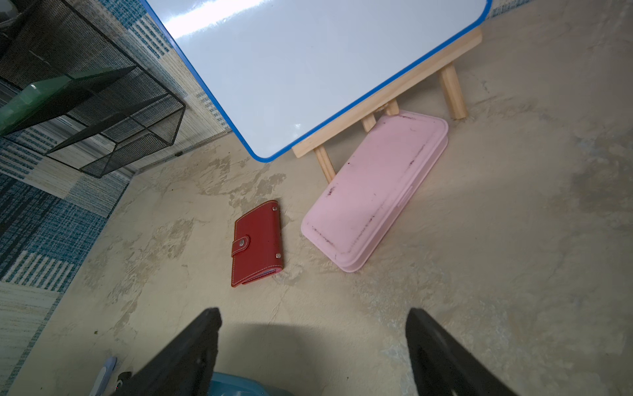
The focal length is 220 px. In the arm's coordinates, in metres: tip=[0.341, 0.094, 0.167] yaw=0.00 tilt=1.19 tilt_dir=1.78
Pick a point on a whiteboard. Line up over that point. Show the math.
Whiteboard: at (284, 62)
Going straight down, the gripper lands at: (388, 357)
Error right in the picture ≈ -0.030 m
Error up in the picture ≈ 0.234 m
Picture right, in the arm's axes = (cos(yaw), sin(yaw)) = (cos(0.00), sin(0.00)) = (1.000, 0.000)
Picture up, in the arm's axes = (-sin(yaw), cos(yaw)) = (0.000, 1.000)
Move = error right × picture right + error up × picture up = -0.030 × (1.000, 0.000) + 0.234 × (0.000, 1.000) = (-0.030, 0.234) m
New position = tip + move = (0.341, 0.094) + (-0.030, 0.234) = (0.311, 0.328) m
Distance to move = √((-0.030)² + 0.234²) = 0.236 m
Lined up before the move (within 0.02 m)? 0.236 ≥ 0.02, so no
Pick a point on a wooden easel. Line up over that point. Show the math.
Wooden easel: at (438, 63)
Going straight down, the gripper lands at: (388, 357)
Error right in the picture ≈ 0.117 m
Error up in the picture ≈ 0.228 m
Picture right, in the arm's axes = (cos(yaw), sin(yaw)) = (cos(0.00), sin(0.00)) = (1.000, 0.000)
Picture up, in the arm's axes = (-sin(yaw), cos(yaw)) = (0.000, 1.000)
Move = error right × picture right + error up × picture up = 0.117 × (1.000, 0.000) + 0.228 × (0.000, 1.000) = (0.117, 0.228) m
New position = tip + move = (0.341, 0.094) + (0.117, 0.228) = (0.458, 0.322) m
Distance to move = √(0.117² + 0.228²) = 0.256 m
Lined up before the move (within 0.02 m)? 0.256 ≥ 0.02, so no
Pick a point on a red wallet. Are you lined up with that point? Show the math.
Red wallet: at (256, 252)
Going straight down, the gripper lands at: (388, 357)
Error right in the picture ≈ -0.154 m
Error up in the picture ≈ 0.115 m
Picture right, in the arm's axes = (cos(yaw), sin(yaw)) = (cos(0.00), sin(0.00)) = (1.000, 0.000)
Picture up, in the arm's axes = (-sin(yaw), cos(yaw)) = (0.000, 1.000)
Move = error right × picture right + error up × picture up = -0.154 × (1.000, 0.000) + 0.115 × (0.000, 1.000) = (-0.154, 0.115) m
New position = tip + move = (0.341, 0.094) + (-0.154, 0.115) = (0.187, 0.209) m
Distance to move = √((-0.154)² + 0.115²) = 0.192 m
Lined up (within 0.02 m)? 0.192 ≥ 0.02, so no
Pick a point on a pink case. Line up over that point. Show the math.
Pink case: at (352, 215)
Going straight down, the gripper lands at: (388, 357)
Error right in the picture ≈ -0.008 m
Error up in the picture ≈ 0.123 m
Picture right, in the arm's axes = (cos(yaw), sin(yaw)) = (cos(0.00), sin(0.00)) = (1.000, 0.000)
Picture up, in the arm's axes = (-sin(yaw), cos(yaw)) = (0.000, 1.000)
Move = error right × picture right + error up × picture up = -0.008 × (1.000, 0.000) + 0.123 × (0.000, 1.000) = (-0.008, 0.123) m
New position = tip + move = (0.341, 0.094) + (-0.008, 0.123) = (0.333, 0.217) m
Distance to move = √((-0.008)² + 0.123²) = 0.123 m
Lined up before the move (within 0.02 m)? 0.123 ≥ 0.02, so no
